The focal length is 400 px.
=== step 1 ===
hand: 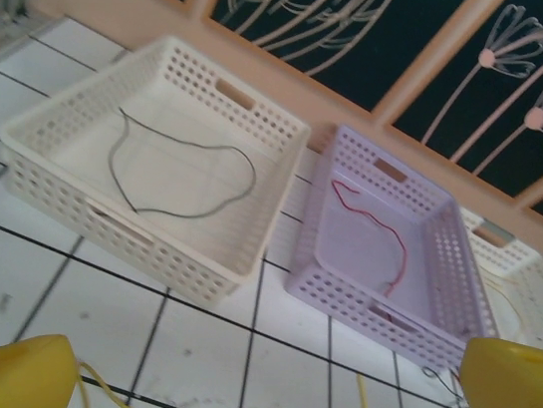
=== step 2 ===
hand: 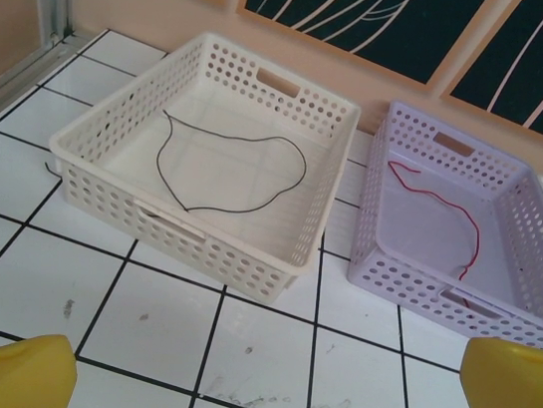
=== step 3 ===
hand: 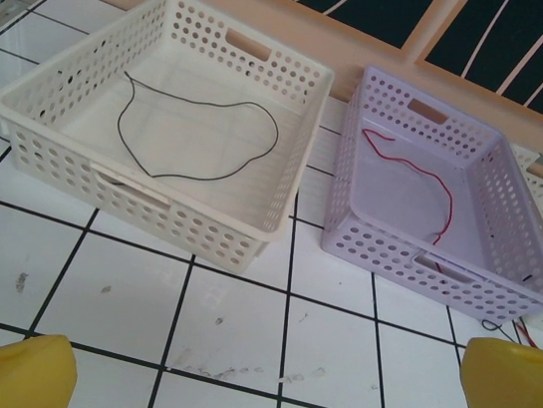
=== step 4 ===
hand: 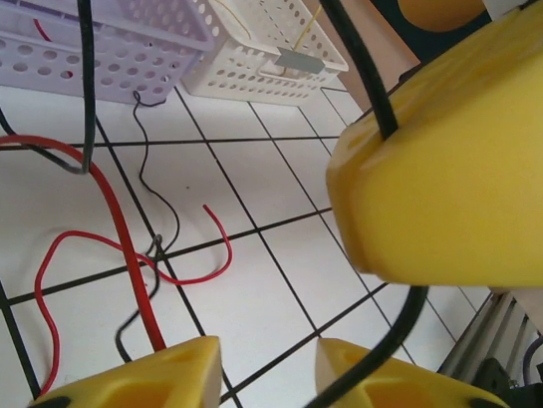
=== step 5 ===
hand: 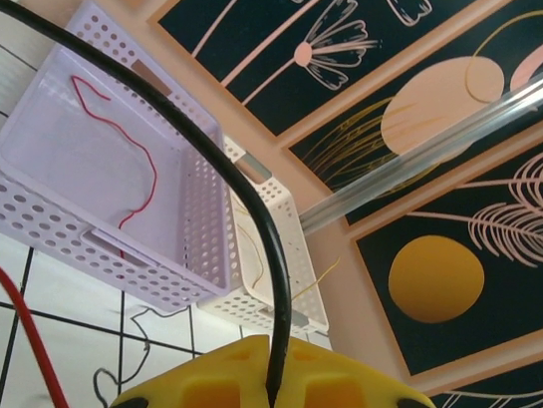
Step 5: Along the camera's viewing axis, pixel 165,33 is 57.6 cm out.
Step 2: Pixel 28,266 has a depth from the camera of 33.8 cm.
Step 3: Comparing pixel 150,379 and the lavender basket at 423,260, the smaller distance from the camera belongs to pixel 150,379.
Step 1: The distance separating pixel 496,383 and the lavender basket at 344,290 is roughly 36.9 cm.
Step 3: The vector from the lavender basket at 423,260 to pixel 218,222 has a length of 23.0 cm.
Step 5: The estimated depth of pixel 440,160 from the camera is 87.6 cm.
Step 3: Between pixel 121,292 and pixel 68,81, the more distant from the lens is pixel 68,81.
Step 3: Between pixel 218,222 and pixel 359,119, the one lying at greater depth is pixel 359,119.
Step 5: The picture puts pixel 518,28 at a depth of 70.2 cm.
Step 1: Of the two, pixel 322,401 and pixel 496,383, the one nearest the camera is pixel 496,383.
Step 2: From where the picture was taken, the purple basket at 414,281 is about 41.4 cm away.
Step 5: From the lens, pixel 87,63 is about 53.4 cm away.
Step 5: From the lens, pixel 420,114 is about 81.4 cm away.
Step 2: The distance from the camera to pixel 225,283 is 39.2 cm.
